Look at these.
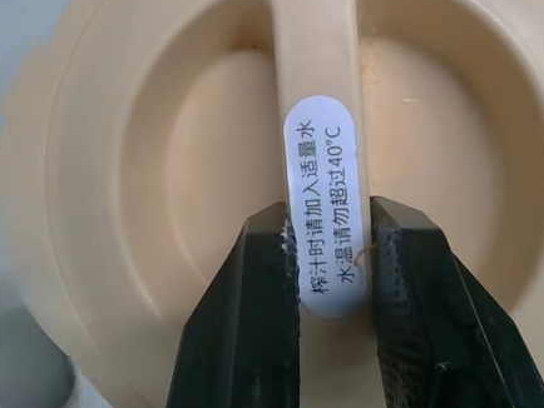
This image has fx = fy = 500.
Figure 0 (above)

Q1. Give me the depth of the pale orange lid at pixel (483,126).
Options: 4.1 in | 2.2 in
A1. 4.1 in

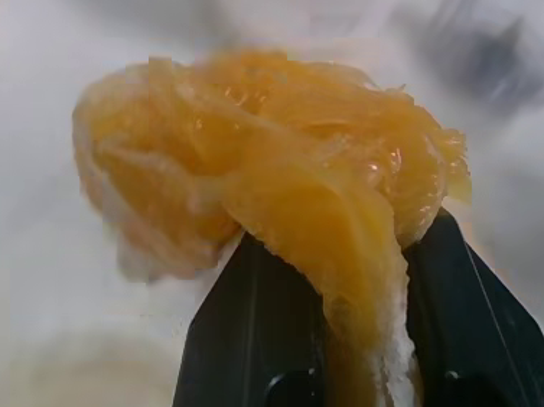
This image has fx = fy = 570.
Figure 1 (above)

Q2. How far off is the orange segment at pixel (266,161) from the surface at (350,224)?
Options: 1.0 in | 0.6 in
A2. 0.6 in

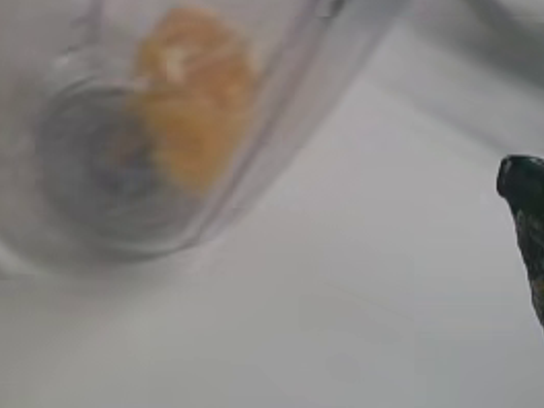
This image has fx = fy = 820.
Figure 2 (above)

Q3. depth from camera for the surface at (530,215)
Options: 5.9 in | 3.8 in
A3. 3.8 in

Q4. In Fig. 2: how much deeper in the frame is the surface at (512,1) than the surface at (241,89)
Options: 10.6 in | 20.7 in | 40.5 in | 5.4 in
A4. 10.6 in

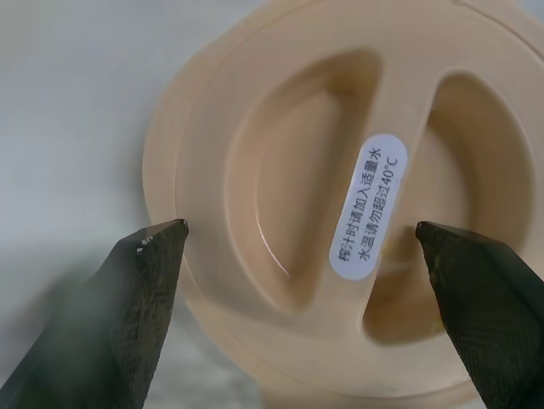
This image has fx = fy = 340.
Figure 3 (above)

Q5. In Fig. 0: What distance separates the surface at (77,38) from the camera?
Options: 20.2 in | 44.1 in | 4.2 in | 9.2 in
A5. 4.2 in

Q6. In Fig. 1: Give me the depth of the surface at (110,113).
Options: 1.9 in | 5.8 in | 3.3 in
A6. 3.3 in

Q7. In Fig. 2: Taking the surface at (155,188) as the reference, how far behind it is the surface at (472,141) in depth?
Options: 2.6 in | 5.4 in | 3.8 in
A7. 5.4 in

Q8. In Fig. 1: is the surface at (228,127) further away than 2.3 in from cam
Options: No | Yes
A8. Yes

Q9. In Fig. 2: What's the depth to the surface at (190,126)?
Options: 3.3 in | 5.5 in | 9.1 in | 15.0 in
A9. 9.1 in

